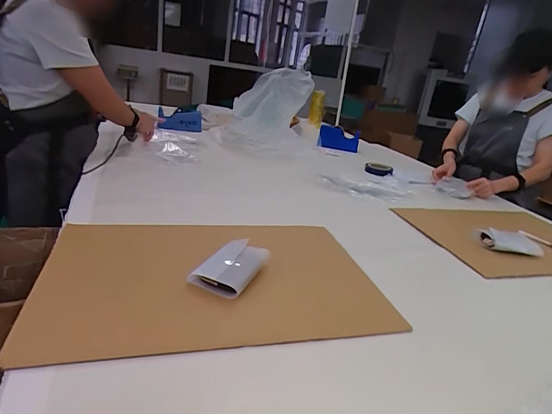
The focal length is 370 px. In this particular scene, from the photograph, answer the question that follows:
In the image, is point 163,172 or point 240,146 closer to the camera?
point 163,172

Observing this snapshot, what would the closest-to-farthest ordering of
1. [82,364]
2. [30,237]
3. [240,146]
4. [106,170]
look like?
1. [82,364]
2. [30,237]
3. [106,170]
4. [240,146]

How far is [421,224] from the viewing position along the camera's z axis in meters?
1.03

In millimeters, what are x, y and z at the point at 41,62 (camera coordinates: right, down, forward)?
(-576, -355, 909)

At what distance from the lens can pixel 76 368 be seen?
0.45 meters

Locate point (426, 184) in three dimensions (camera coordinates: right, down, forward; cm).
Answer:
(55.3, -8.2, 136.4)

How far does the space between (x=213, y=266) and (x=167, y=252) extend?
6.32 inches

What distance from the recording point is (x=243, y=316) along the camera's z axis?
28.37 inches

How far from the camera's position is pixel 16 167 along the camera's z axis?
970 mm

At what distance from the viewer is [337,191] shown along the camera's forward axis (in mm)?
1193

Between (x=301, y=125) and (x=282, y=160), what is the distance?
680 millimetres

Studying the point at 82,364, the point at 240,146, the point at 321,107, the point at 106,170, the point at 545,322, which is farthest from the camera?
the point at 321,107

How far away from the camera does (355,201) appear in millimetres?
1121

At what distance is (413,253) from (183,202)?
23.11 inches

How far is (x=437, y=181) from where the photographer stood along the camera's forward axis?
1366 millimetres

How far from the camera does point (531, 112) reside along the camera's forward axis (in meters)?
1.34

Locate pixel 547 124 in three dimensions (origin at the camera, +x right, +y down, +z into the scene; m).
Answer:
(0.955, -0.290, 1.300)

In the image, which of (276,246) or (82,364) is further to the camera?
(276,246)

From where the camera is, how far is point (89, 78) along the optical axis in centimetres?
94.7

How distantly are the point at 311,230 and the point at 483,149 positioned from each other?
0.98 meters

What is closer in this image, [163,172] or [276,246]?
[276,246]

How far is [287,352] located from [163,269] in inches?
13.92

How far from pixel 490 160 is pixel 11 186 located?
63.19 inches
